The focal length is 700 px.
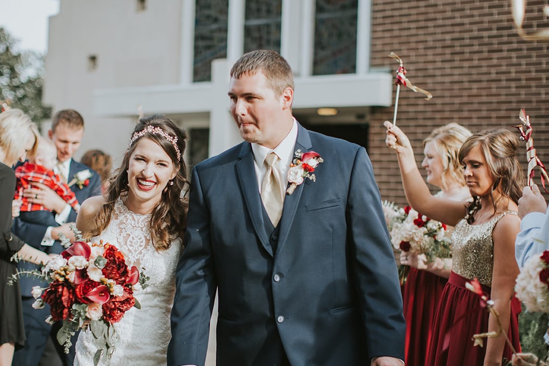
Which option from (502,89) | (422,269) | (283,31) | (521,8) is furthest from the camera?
(283,31)

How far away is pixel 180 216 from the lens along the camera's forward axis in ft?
13.6

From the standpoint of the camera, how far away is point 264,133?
11.3ft

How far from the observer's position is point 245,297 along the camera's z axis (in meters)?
3.35

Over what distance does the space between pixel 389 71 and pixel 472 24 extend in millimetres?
1544

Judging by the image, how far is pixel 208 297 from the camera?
3.50 m

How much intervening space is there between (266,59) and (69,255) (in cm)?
143

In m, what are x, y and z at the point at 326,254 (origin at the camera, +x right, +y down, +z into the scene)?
(0.24, 0.34, 3.33)

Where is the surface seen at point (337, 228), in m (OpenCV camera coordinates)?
(0.30, 0.22, 3.35)

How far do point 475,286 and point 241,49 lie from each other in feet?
37.5

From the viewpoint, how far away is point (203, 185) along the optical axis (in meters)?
3.57

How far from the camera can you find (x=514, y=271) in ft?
12.7

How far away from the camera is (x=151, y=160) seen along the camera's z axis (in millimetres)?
4030

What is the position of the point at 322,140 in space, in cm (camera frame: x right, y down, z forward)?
(24, -22, 357)

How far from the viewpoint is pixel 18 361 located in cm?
557

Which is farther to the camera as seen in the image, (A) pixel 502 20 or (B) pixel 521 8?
(A) pixel 502 20

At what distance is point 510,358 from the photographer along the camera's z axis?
415 cm

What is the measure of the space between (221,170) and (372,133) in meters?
8.51

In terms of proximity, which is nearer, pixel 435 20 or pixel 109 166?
pixel 109 166

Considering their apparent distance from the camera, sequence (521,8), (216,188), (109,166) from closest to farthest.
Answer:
(521,8) → (216,188) → (109,166)

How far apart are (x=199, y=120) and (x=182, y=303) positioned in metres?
11.3

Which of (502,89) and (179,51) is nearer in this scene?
(502,89)

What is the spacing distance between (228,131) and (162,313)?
9413 millimetres
